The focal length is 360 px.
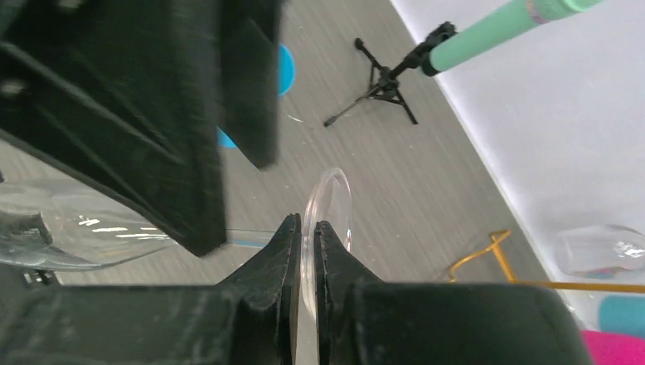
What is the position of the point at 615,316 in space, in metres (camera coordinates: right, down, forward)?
(0.382, 0.175, 0.470)

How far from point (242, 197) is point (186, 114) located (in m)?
0.421

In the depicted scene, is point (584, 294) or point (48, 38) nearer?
point (48, 38)

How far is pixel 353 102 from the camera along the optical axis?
0.632 meters

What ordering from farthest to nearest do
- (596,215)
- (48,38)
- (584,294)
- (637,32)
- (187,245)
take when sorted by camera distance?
(584,294), (596,215), (637,32), (187,245), (48,38)

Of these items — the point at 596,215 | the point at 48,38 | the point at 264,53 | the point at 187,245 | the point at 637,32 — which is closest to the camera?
the point at 48,38

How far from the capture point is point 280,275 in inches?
3.32

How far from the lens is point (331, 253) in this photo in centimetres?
10.1

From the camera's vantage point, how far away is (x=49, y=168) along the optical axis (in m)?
0.420

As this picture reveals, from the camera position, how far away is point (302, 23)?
62.9 cm

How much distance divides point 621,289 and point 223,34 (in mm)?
574

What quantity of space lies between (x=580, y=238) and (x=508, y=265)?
0.216 m

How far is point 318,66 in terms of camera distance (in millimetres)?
621

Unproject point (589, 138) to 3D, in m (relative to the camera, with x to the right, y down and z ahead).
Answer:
(0.432, -0.072, 0.585)

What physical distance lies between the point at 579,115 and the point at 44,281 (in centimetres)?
78.3

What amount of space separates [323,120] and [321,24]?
0.188m

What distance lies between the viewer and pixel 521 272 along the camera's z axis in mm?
694

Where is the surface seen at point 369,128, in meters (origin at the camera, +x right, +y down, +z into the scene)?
(0.081, -0.093, 0.630)

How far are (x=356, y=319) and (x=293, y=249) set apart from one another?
0.074 m

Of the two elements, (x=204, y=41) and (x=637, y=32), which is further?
(x=637, y=32)

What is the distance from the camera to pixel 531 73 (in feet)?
1.993

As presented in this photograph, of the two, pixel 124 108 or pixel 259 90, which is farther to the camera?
pixel 259 90

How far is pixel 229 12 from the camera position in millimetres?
164
